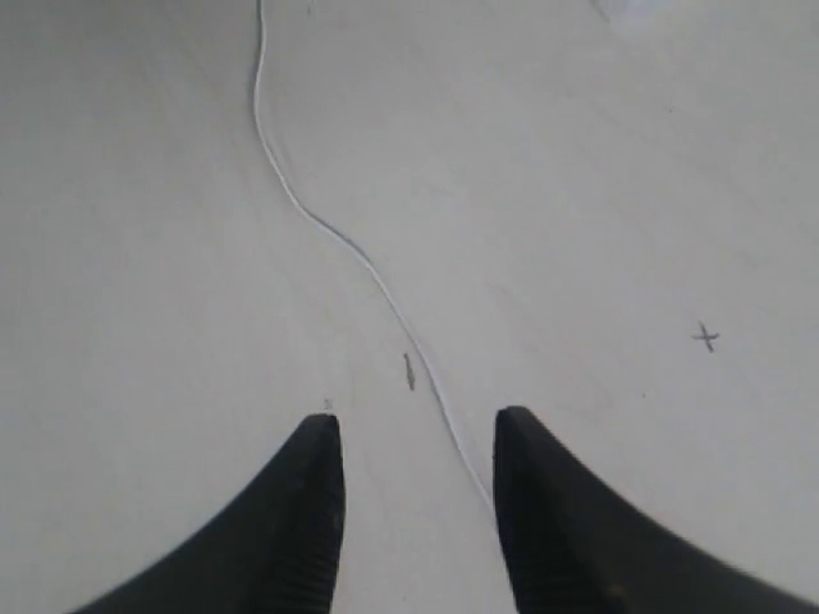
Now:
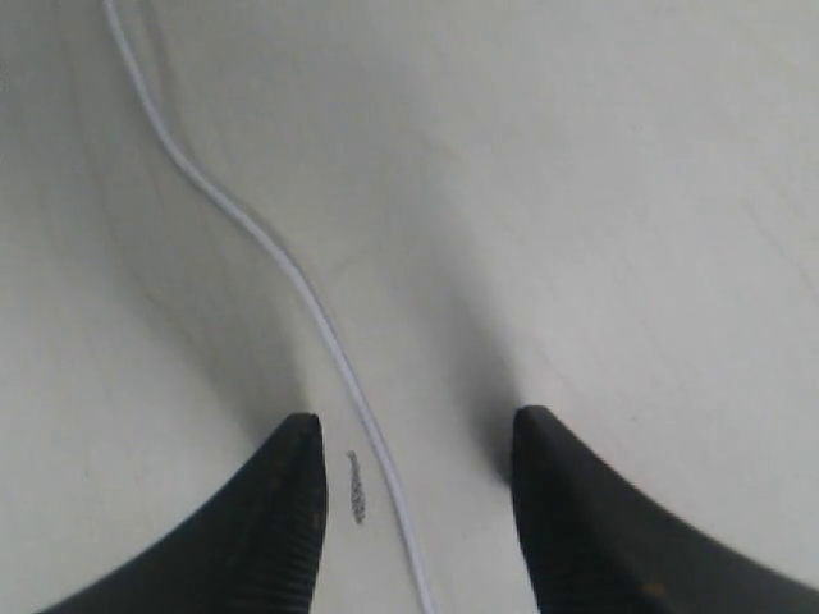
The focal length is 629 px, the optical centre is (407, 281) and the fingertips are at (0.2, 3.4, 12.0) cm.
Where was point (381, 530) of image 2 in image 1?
[424, 392]
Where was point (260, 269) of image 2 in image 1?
[349, 265]
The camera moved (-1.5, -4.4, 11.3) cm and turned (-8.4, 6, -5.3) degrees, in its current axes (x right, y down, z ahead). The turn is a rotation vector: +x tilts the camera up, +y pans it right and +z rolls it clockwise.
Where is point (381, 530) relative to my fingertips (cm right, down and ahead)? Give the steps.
Same point in image 1: (424, 392)
Lens distortion: small
Corrected for the turn = (424, 392) rotated by (8.4, -6, 5.3) degrees = (352, 297)
Parallax in y = 297 - 530 = -233 px
Pixels from centre = 297 - 281 = 16 px
Depth = (focal length * move down - pixels from centre * move ahead) / parallax = (629 * (-4.4) - 16 * 11.3) / (-233) = (-2767.6 - 180.8) / (-233) = -2948.4 / (-233) = 12.7 cm
Right of the camera = (x - centre x) * depth / focal length = (381 - 407) * 12.7 / 629 = -0.5 cm
Down from the camera = (y - centre y) * depth / focal length = (530 - 281) * 12.7 / 629 = 5.0 cm
From the fingertips = (right, down, depth) - fingertips = (-0.5, 5.0, 12.7) - (0.2, 3.4, 12.0) = (-0.7, 1.6, 0.7) cm
If I closed now, would that point be between the fingertips? maybe
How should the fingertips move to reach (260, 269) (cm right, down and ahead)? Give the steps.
Same point in image 1: (349, 265)
Lens distortion: small
Corrected for the turn = (349, 265) rotated by (8.4, -6, 5.3) degrees = (286, 162)
Parallax in y = 162 - 269 = -107 px
Pixels from centre = 162 - 281 = -119 px
Depth = (focal length * move down - pixels from centre * move ahead) / parallax = (629 * (-4.4) - (-119) * 11.3) / (-107) = (-2767.6 - (-1344.7)) / (-107) = -1422.9 / (-107) = 13.3 cm
Right of the camera = (x - centre x) * depth / focal length = (260 - 407) * 13.3 / 629 = -3.1 cm
Down from the camera = (y - centre y) * depth / focal length = (269 - 281) * 13.3 / 629 = -0.3 cm
From the fingertips = (right, down, depth) - fingertips = (-3.1, -0.3, 13.3) - (0.2, 3.4, 12.0) = (-3.3, -3.7, 1.3) cm
If I closed now, would that point be between the fingertips? no
